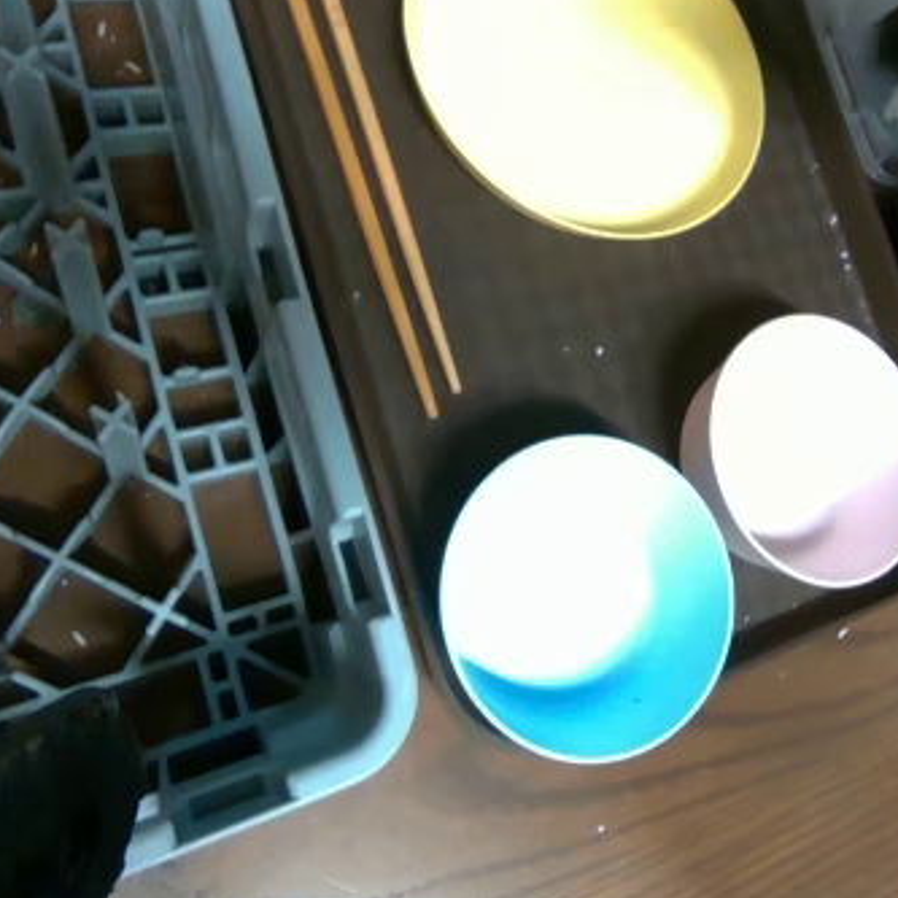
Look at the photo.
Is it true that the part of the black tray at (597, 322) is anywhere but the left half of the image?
Yes.
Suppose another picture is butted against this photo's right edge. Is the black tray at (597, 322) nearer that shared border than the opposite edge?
Yes.
